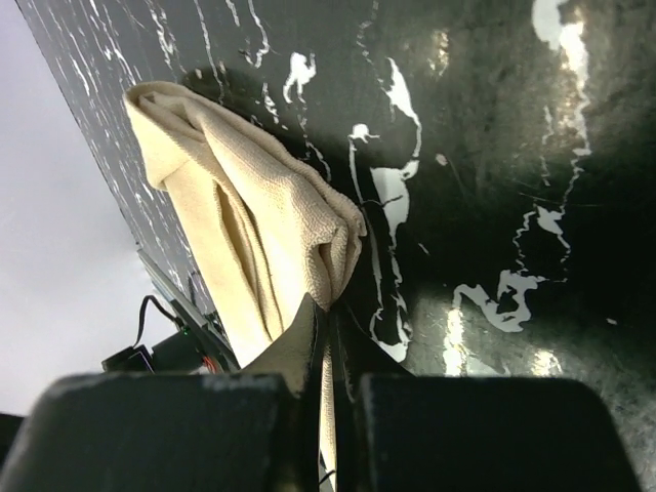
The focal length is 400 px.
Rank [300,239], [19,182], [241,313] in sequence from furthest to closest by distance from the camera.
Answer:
1. [19,182]
2. [241,313]
3. [300,239]

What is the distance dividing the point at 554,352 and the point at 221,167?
0.135 meters

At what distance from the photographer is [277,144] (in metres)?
0.149

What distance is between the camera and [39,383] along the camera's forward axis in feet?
2.552

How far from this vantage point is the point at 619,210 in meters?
0.071

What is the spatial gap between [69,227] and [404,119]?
2.580 ft

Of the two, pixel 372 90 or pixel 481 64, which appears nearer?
pixel 481 64

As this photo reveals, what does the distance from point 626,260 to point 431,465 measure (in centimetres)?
6.6

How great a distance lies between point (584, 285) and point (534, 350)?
0.085ft

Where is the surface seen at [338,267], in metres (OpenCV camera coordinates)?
(0.002, 0.005, 0.128)

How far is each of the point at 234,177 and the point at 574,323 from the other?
11.9cm

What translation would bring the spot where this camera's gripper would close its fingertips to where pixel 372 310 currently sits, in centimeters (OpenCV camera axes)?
(1.8, 0.4, 0.8)

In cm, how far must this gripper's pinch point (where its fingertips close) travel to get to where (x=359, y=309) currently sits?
2.2

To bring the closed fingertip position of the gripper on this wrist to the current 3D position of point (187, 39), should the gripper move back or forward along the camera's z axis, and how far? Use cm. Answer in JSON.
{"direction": "forward", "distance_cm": 2.8}

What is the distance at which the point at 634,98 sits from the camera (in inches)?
2.43

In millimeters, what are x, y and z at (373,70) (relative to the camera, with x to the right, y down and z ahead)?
(10, -45, 101)

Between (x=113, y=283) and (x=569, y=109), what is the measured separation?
88.1 cm

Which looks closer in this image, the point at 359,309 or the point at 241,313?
the point at 359,309

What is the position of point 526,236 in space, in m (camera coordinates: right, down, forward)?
(0.043, -0.003, 0.088)

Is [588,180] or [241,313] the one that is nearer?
[588,180]

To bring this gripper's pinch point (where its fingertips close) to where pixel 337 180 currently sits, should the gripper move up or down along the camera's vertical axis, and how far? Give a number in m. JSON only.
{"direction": "up", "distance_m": 0.043}

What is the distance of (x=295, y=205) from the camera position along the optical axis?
128 millimetres

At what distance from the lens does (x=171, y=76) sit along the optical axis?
0.211 meters

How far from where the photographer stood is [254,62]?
14.2 cm

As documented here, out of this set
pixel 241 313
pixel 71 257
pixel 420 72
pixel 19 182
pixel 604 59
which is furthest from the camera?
pixel 71 257

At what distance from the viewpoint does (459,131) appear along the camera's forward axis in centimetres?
8.9

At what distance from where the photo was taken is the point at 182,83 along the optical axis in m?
0.204
